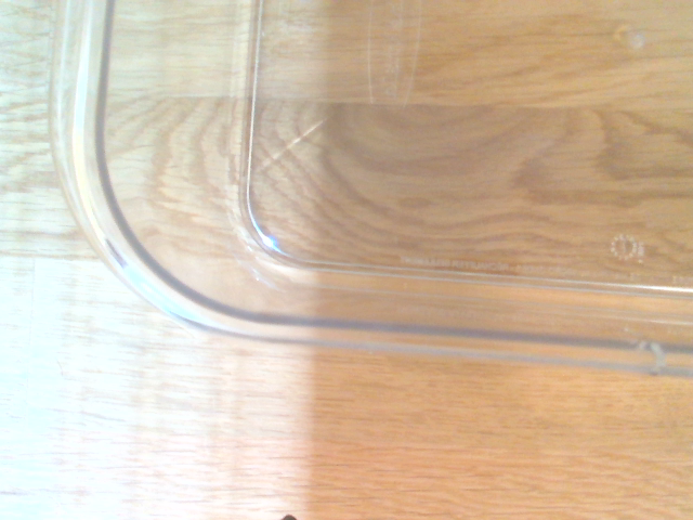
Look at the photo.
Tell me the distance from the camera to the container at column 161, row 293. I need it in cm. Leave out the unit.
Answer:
28.1
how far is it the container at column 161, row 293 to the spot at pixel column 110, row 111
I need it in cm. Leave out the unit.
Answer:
8.1
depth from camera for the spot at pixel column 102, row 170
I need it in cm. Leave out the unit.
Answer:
28.4
